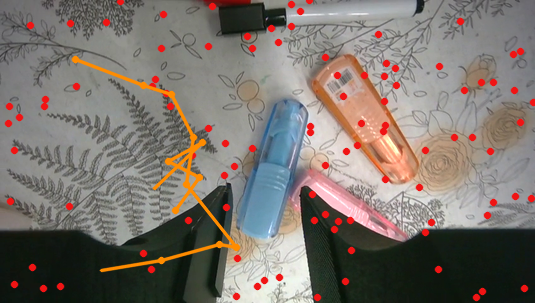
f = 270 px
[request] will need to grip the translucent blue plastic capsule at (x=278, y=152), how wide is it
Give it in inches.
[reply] roughly 0.9 inches
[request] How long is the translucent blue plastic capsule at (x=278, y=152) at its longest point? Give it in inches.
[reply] That's around 3.3 inches.
